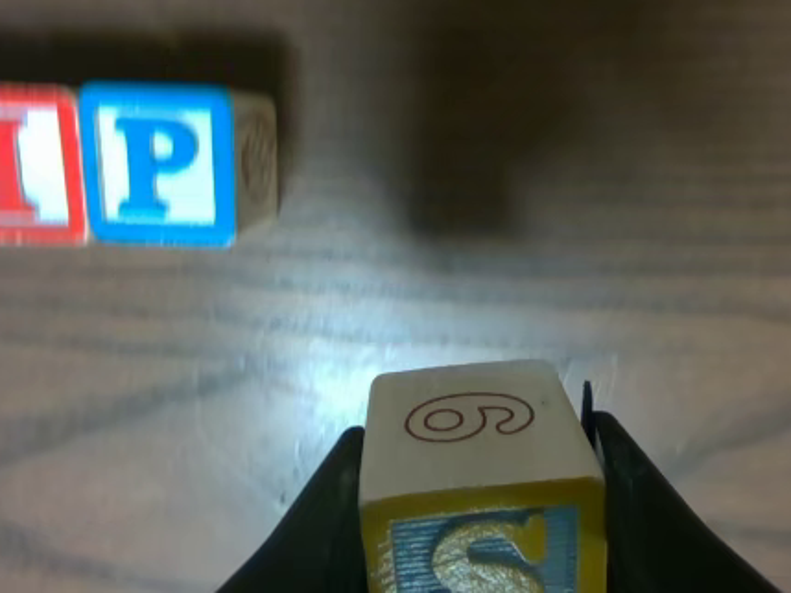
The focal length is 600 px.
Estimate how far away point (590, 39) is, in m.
0.14
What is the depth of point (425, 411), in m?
0.09
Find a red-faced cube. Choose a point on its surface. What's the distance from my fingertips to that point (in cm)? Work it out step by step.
Where the fingertips would meet: at (463, 478), depth ≈ 9.5 cm
Red-faced cube: at (0, 126), depth ≈ 11.5 cm
Forward = object depth − fingertip depth = 11.5 − 9.5 = 2.0 cm
Right of the fingertips ≈ -9.0 cm
Down from the fingertips ≈ -6.1 cm
Distance = √(forward² + right² + down²) = √(2.0² + (-9.0)² + (-6.1)²) = 11.1 cm
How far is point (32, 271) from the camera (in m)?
0.15
